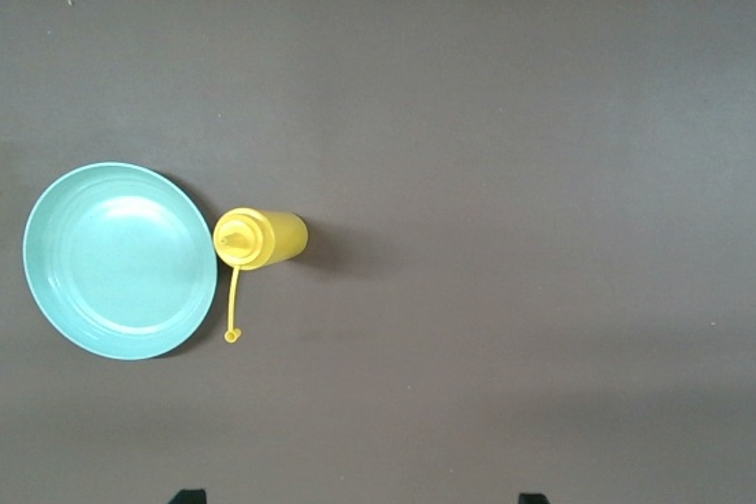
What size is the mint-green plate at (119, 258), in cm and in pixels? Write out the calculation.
True span ≈ 19.8 cm
Edges: (119, 163), (119, 358)
Span in pixels = 358 - 163 = 195 px
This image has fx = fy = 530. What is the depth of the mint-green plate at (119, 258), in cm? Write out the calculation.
Depth = focal length * true span / span in pixels = 530 * 19.8 / 195 = 53.8 cm
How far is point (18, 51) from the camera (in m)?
0.520
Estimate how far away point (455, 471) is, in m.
0.583
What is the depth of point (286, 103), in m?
0.519
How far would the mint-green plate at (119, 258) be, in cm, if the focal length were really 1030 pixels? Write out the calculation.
Depth = focal length * true span / span in pixels = 1030 * 19.8 / 195 = 104.6 cm
